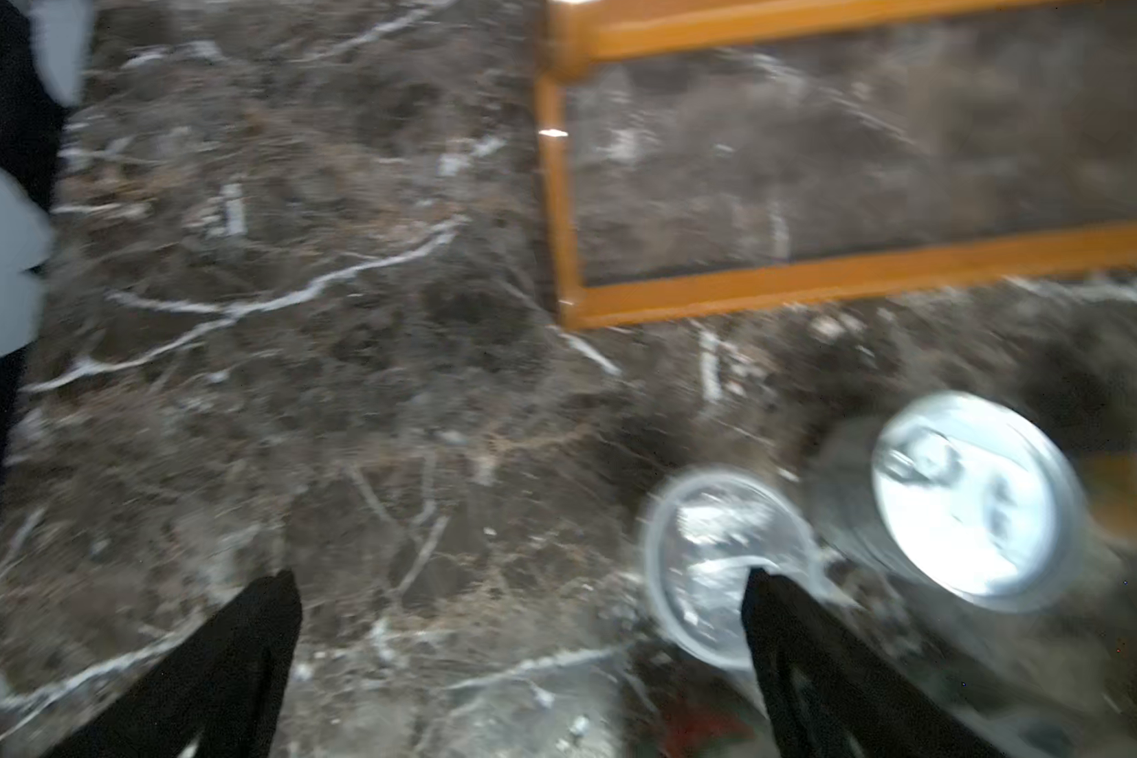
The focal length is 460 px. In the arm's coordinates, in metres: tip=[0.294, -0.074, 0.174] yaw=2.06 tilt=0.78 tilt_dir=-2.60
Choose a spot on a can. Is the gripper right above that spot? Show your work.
Can: at (943, 490)
Spot straight below the gripper: (538, 533)
Error right in the picture ≈ 0.166 m
Error up in the picture ≈ 0.019 m
Picture right, in the arm's axes = (cos(yaw), sin(yaw)) = (cos(2.06), sin(2.06)) = (-0.470, 0.883)
Picture up, in the arm's axes = (-sin(yaw), cos(yaw)) = (-0.883, -0.470)
Move = error right * picture right + error up * picture up = 0.166 * (-0.470, 0.883) + 0.019 * (-0.883, -0.470) = (-0.095, 0.138) m
Goal = tip + move = (0.294, -0.074) + (-0.095, 0.138) = (0.199, 0.064) m
Length of the move = sqrt((-0.095)^2 + 0.138^2) = 0.168 m
Lined up (within 0.02 m)? 0.168 >= 0.02, so no
